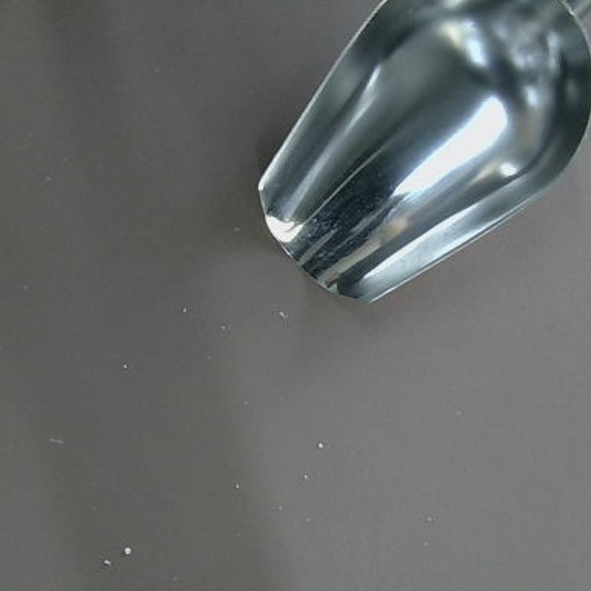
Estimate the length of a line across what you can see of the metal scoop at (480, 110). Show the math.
True span ~ 9.6 cm
Edge pixels: (360, 28), (563, 168)
Apparent span = sqrt((563 - 360)**2 + (168 - 28)**2) = 247 px
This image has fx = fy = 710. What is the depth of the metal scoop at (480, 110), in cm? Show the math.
Distance = focal length * true span / apparent span = 710 * 9.6 / 247 = 27.6 cm
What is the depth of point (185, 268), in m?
0.318
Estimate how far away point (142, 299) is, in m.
0.319
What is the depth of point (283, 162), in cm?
29.5
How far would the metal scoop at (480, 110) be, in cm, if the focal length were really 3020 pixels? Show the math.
Distance = focal length * true span / apparent span = 3020 * 9.6 / 247 = 117.4 cm
